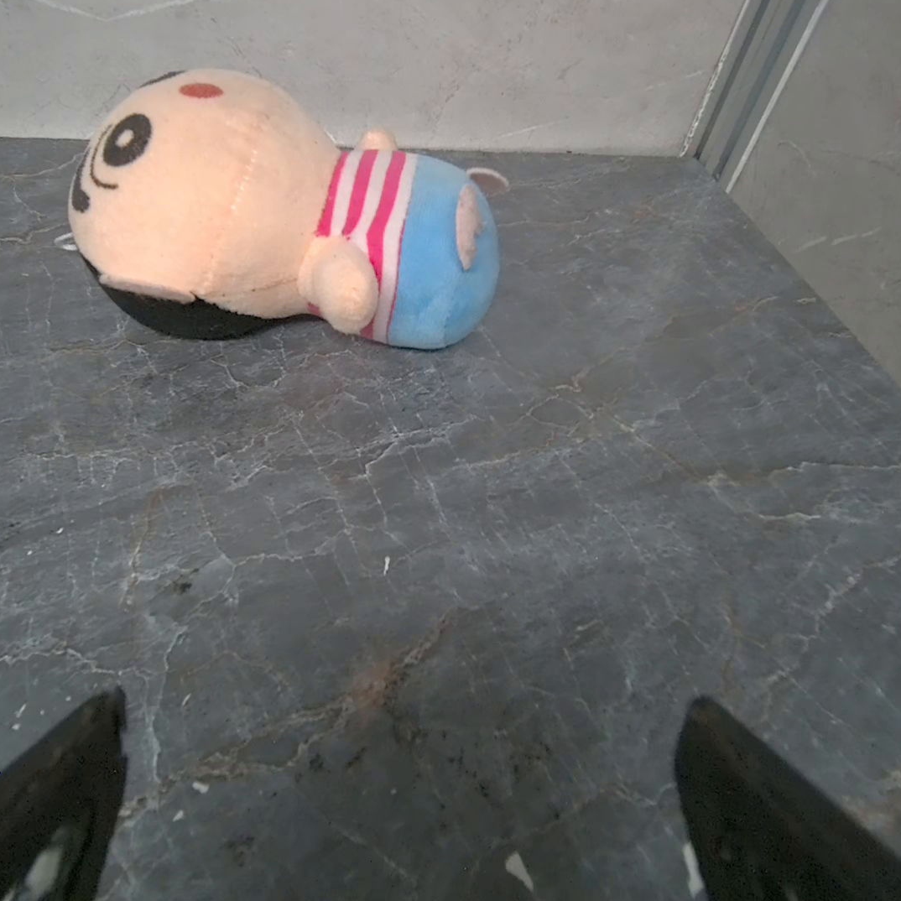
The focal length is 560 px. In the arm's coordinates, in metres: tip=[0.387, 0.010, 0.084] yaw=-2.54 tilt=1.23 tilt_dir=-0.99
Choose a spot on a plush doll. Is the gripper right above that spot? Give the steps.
Plush doll: at (277, 208)
Spot straight below the gripper: (378, 817)
Offset right in the image ≈ -0.045 m
Offset up in the image ≈ 0.161 m
Image right, in the arm's axes = (cos(yaw), sin(yaw)) = (cos(-2.54), sin(-2.54)) = (-0.824, -0.566)
Image up, in the arm's axes = (-sin(yaw), cos(yaw)) = (0.566, -0.824)
Move = offset right * image right + offset up * image up = -0.045 * (-0.824, -0.566) + 0.161 * (0.566, -0.824) = (0.128, -0.107) m
Target = tip + move = (0.387, 0.010) + (0.128, -0.107) = (0.515, -0.097) m
Length of the move = sqrt(0.128^2 + (-0.107)^2) = 0.167 m
Lined up (within 0.02 m)? 0.167 >= 0.02, so no
